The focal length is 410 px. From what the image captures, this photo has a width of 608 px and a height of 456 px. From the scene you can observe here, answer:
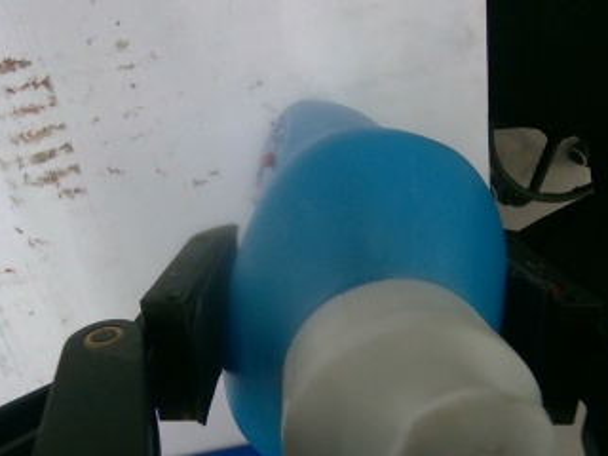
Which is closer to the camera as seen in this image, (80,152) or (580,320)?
(580,320)

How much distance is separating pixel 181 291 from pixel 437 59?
0.229m

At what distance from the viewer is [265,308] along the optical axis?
79mm

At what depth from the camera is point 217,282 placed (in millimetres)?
88

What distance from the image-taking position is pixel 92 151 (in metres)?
0.234

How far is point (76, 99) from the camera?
0.742 feet

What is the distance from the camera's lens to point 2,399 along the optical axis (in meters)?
0.267

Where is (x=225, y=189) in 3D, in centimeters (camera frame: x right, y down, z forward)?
(-4.7, -2.3, 24.8)

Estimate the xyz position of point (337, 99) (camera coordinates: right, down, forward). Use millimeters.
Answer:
(20, -76, 243)

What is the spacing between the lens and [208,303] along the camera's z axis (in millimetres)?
82

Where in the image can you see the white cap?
(411, 380)

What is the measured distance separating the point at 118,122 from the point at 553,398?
0.235m

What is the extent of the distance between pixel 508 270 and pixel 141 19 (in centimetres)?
22.3

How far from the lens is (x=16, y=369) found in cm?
26.2

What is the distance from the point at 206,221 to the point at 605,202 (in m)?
0.400

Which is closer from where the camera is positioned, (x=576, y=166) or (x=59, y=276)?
(x=59, y=276)

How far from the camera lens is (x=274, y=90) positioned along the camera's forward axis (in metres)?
0.238

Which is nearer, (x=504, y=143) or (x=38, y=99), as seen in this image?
(x=38, y=99)
